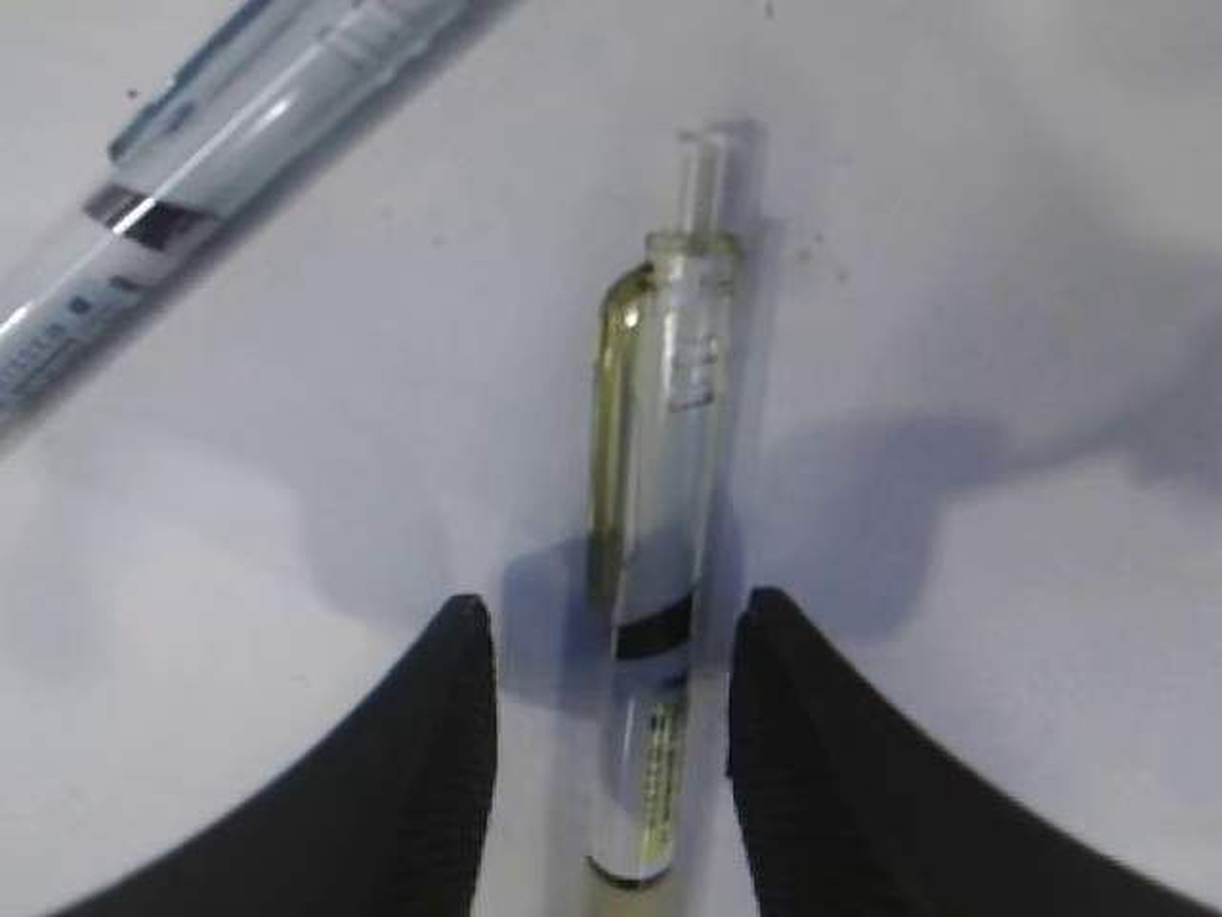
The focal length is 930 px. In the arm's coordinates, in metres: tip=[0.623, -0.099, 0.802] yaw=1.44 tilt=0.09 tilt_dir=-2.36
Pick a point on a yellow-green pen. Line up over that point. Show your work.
Yellow-green pen: at (659, 574)
Going straight down, the gripper lands at: (605, 618)
Gap right in the picture: about 0.007 m
Gap up in the picture: about 0.010 m
Picture right, in the arm's axes = (cos(yaw), sin(yaw)) = (cos(1.44), sin(1.44)) = (0.130, 0.991)
Picture up, in the arm's axes = (-sin(yaw), cos(yaw)) = (-0.991, 0.130)
Move = gap right * picture right + gap up * picture up = 0.007 * (0.130, 0.991) + 0.010 * (-0.991, 0.130) = (-0.009, 0.008) m
Target = tip + move = (0.623, -0.099) + (-0.009, 0.008) = (0.614, -0.091) m
Length of the move = sqrt((-0.009)^2 + 0.008^2) = 0.012 m
Lined up already (within 0.02 m)? 0.012 < 0.02, so yes
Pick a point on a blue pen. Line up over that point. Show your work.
Blue pen: at (230, 106)
Going straight down, the gripper lands at: (605, 618)
Gap right in the picture: about -0.039 m
Gap up in the picture: about 0.062 m
Picture right, in the arm's axes = (cos(yaw), sin(yaw)) = (cos(1.44), sin(1.44)) = (0.130, 0.991)
Picture up, in the arm's axes = (-sin(yaw), cos(yaw)) = (-0.991, 0.130)
Move = gap right * picture right + gap up * picture up = -0.039 * (0.130, 0.991) + 0.062 * (-0.991, 0.130) = (-0.067, -0.031) m
Target = tip + move = (0.623, -0.099) + (-0.067, -0.031) = (0.556, -0.130) m
Length of the move = sqrt((-0.067)^2 + (-0.031)^2) = 0.074 m
Lined up already (within 0.02 m)? 0.074 >= 0.02, so no
